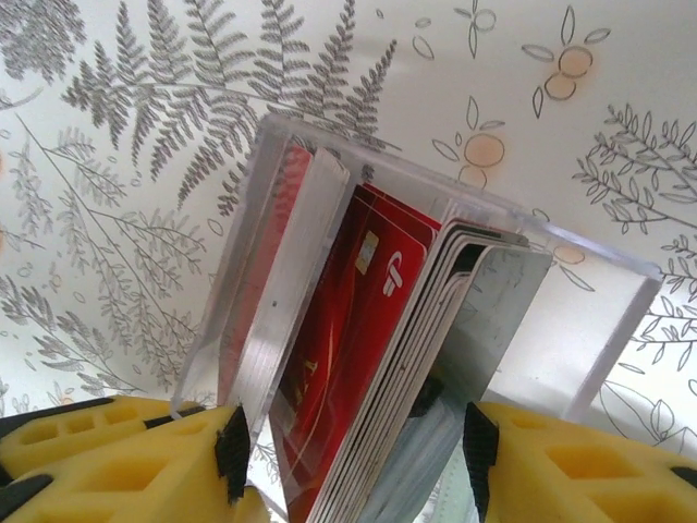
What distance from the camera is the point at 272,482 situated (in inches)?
7.32

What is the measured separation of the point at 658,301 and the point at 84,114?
0.244 meters

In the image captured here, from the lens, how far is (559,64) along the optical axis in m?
0.133

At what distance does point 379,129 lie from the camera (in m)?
0.153

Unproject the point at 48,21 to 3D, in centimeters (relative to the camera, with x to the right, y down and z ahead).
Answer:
(-14.2, -11.2, 19.7)

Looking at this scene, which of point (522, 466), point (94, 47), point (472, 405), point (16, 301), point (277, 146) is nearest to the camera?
point (522, 466)

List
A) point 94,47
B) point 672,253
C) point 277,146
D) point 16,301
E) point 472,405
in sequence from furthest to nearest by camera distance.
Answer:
point 16,301 → point 94,47 → point 277,146 → point 672,253 → point 472,405

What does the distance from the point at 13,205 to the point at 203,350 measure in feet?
0.435

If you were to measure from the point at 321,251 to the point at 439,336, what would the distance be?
0.035 metres

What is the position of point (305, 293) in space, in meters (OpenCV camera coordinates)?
(-0.011, 0.008, 0.105)

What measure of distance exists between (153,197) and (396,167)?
11.1cm

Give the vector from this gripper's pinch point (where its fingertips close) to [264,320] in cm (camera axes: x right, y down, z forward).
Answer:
(-2.4, -2.0, 2.0)

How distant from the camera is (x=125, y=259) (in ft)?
0.651

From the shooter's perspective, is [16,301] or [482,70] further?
[16,301]

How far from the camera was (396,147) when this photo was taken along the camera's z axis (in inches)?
5.98

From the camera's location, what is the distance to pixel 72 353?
217 millimetres

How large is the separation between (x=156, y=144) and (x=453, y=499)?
0.190m

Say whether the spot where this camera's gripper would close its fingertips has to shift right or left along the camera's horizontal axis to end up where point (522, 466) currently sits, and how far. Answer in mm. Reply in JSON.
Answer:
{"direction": "right", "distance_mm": 25}

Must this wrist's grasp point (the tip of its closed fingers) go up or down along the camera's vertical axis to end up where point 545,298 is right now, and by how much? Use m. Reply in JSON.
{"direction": "up", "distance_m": 0.023}

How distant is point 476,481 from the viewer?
0.282 ft

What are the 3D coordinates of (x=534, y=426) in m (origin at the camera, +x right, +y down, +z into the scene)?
(0.033, 0.030, 0.076)

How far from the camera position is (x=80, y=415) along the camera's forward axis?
0.150 metres

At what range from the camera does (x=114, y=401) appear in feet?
0.523

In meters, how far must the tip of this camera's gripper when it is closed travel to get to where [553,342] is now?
0.084

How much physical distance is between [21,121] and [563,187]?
0.816ft

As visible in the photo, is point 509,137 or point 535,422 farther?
point 509,137
